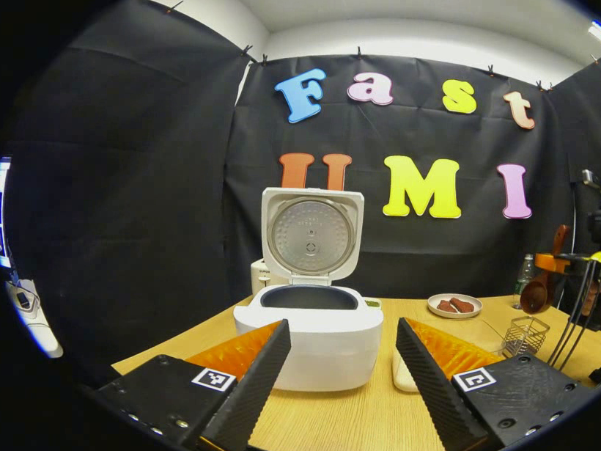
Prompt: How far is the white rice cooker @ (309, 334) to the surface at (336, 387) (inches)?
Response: 5.3

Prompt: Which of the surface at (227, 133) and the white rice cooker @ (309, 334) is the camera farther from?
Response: surface at (227, 133)

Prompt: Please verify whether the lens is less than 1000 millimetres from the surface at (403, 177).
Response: yes

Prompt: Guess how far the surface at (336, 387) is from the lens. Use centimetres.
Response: 28.3

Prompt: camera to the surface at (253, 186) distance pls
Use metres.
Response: 0.996

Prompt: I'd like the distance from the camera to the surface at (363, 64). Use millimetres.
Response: 886

